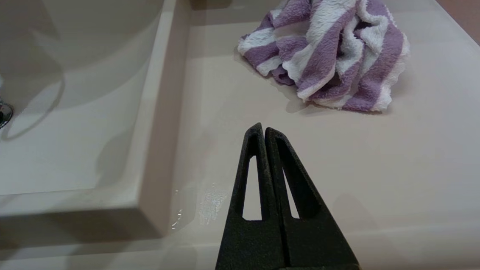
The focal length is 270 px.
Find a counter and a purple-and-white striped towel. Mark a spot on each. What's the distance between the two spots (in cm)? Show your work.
Counter: pixel (397, 161), depth ≈ 23.4 cm
Purple-and-white striped towel: pixel (330, 55), depth ≈ 23.8 cm
Gap in the image plane ≈ 10.9 cm
Depth gap = 23.8 − 23.4 = 0.4 cm
Distance = √(gap in the image plane² + depth gap²) = √(10.9² + 0.4²) = 10.9 cm
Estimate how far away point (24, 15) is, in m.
0.366
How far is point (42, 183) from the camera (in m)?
0.291
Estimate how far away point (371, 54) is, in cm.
25.2
